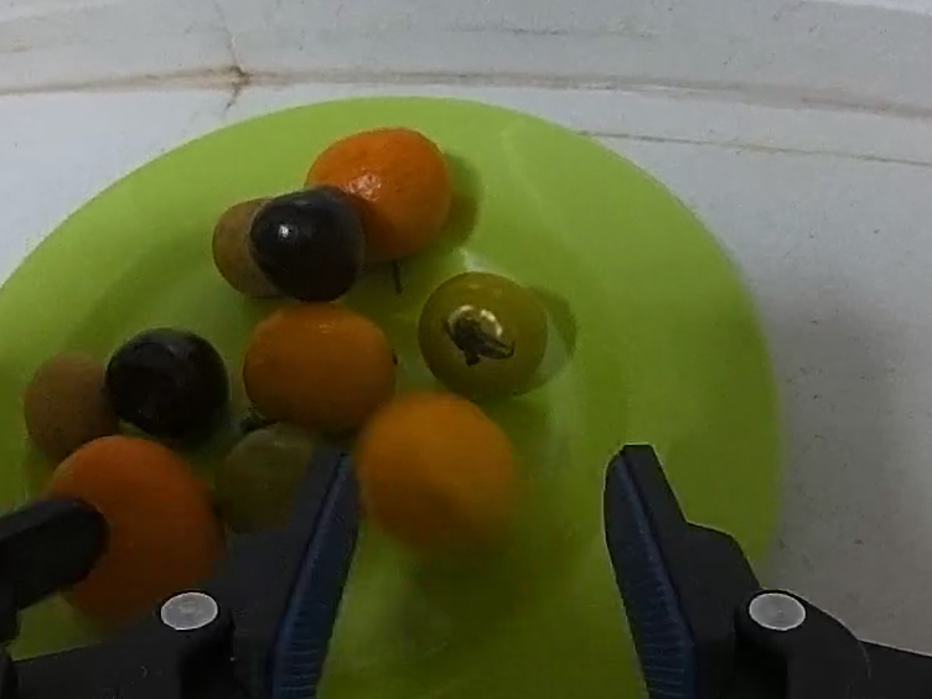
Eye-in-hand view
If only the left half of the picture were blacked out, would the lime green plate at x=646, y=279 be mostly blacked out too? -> no
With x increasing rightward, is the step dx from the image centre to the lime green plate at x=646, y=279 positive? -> yes
